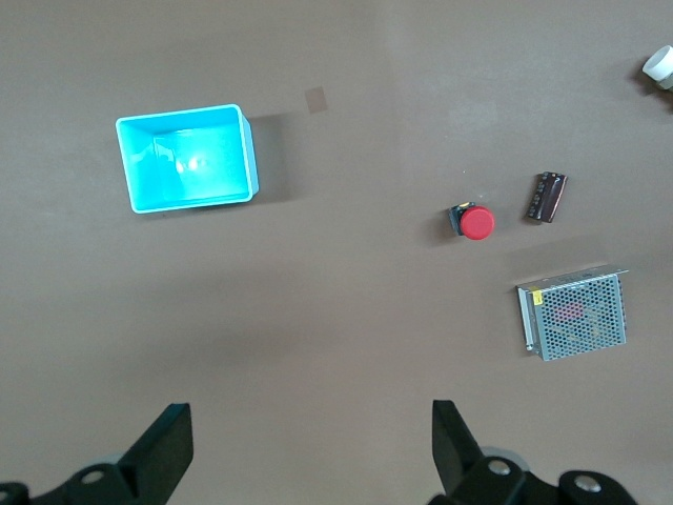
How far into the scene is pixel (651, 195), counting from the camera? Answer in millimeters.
528
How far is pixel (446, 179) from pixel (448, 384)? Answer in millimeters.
289
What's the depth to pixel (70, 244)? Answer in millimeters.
555
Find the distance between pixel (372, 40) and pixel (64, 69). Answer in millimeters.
393
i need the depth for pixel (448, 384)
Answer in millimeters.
583
